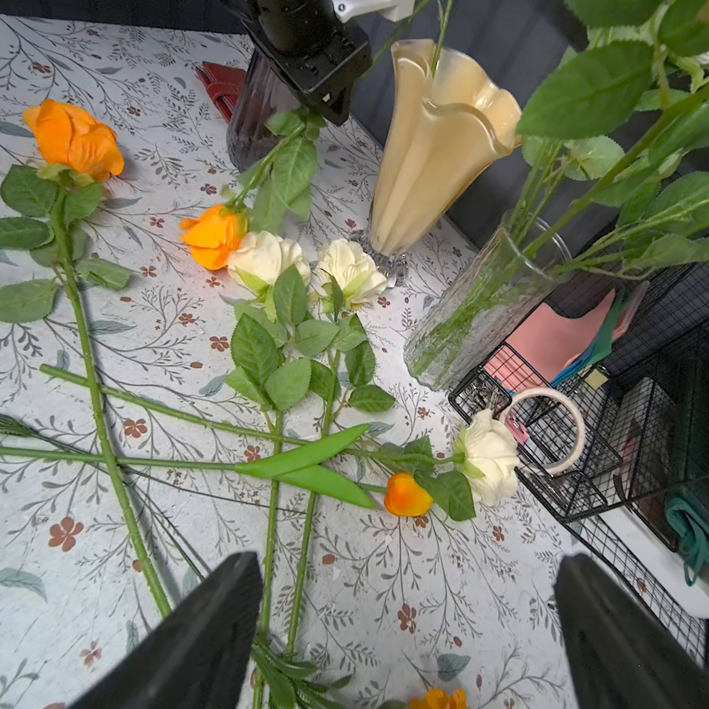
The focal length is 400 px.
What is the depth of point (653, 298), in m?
0.578
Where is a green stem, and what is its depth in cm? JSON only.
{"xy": [54, 217], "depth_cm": 34.1}
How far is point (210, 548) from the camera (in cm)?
28.9
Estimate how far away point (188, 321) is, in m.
0.370
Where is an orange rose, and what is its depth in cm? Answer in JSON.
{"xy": [74, 139], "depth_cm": 36.1}
